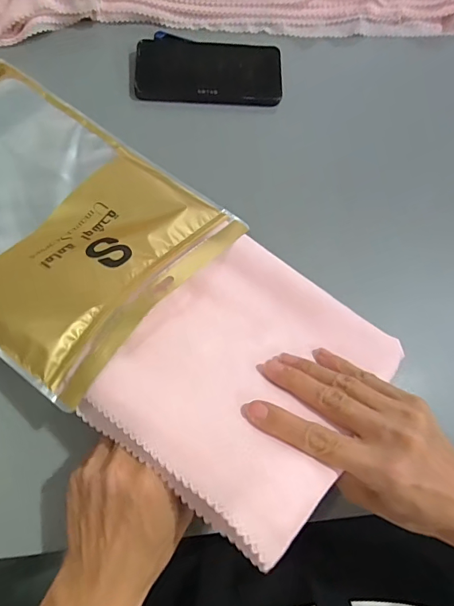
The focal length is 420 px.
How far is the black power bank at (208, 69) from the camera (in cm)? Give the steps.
Opposite edges: (133, 65), (281, 74)
Physical size ≈ 16.7 cm
Size in pixels = sqrt((281 - 133)^2 + (74 - 65)^2) = 148 px
Depth = focal length * physical size / size in pixels = 420 * 16.7 / 148 = 47.4 cm
